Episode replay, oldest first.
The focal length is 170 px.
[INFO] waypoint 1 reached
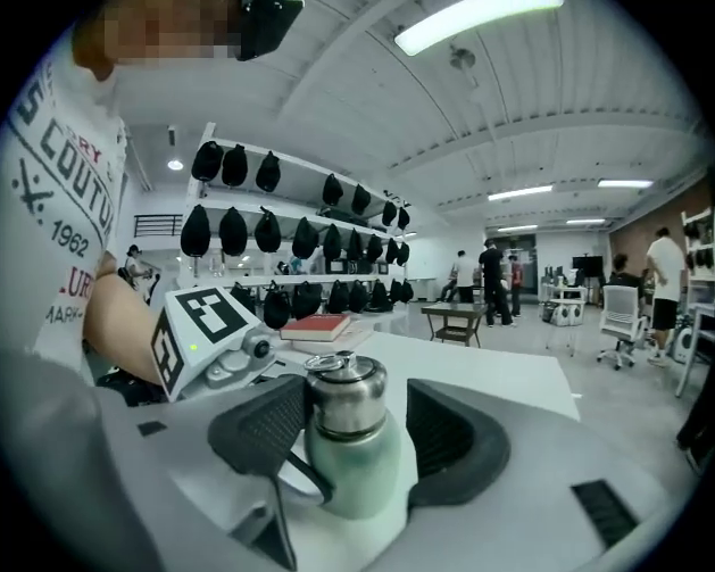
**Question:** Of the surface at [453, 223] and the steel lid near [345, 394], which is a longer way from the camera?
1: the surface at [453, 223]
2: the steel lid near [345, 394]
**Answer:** 1: the surface at [453, 223]

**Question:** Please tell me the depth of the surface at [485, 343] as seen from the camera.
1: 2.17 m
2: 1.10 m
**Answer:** 1: 2.17 m

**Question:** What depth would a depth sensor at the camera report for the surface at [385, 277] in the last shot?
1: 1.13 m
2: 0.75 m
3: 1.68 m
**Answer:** 3: 1.68 m

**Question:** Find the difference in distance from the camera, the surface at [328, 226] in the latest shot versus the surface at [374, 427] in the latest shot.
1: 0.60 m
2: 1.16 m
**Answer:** 2: 1.16 m

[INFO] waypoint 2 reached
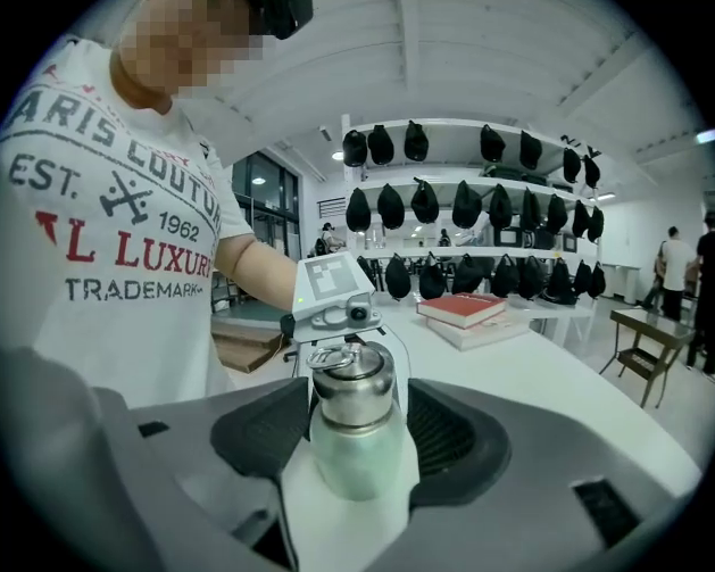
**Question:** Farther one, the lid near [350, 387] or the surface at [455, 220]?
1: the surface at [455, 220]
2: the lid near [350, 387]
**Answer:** 1: the surface at [455, 220]

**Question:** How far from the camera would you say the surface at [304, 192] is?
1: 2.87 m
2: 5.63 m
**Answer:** 2: 5.63 m

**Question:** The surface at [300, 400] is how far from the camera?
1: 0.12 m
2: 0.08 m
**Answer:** 2: 0.08 m

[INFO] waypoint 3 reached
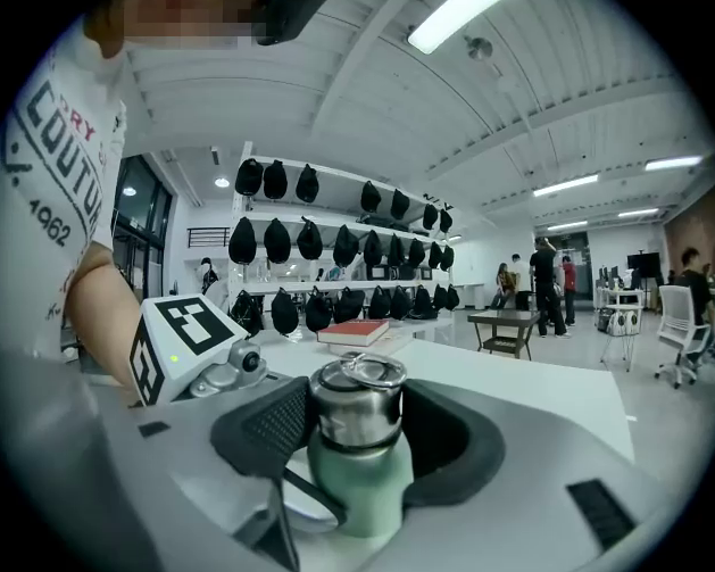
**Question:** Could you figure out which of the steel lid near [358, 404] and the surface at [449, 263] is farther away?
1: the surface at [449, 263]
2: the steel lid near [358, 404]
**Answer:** 1: the surface at [449, 263]

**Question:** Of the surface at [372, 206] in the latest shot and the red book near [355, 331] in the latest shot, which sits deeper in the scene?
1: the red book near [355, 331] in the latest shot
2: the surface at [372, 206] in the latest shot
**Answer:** 2: the surface at [372, 206] in the latest shot

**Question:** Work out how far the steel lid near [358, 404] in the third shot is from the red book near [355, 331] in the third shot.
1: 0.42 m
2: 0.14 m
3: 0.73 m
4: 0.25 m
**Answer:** 1: 0.42 m

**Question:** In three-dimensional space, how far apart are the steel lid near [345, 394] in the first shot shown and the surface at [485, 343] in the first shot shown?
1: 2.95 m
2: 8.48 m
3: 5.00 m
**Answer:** 1: 2.95 m

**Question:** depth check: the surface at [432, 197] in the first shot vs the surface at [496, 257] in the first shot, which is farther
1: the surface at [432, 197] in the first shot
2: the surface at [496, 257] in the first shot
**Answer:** 1: the surface at [432, 197] in the first shot

